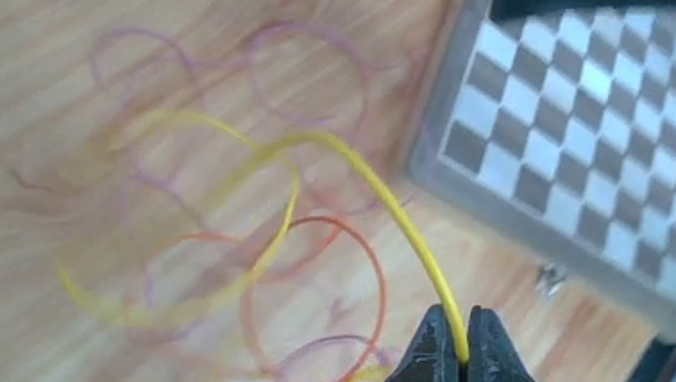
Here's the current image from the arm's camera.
The range from the camera to pixel <59, 36> is 45 cm.
Of the pair pixel <385, 170> and pixel <56, 300>, the one farther out is pixel <385, 170>.
Pixel <487, 38> and pixel <329, 170> sit about 16 cm from each other.
In camera coordinates, pixel <329, 170> has a depth of 50 cm.
Comparing pixel <487, 38> and pixel <244, 222>, the more distant object is pixel <487, 38>.
The estimated distance from pixel <338, 204> to pixel <56, 300> is 17 cm.
From the viewpoint of this photo, pixel <338, 204> is 50 cm away.
distance from pixel <244, 222> to pixel <385, 170> is roughly 11 cm
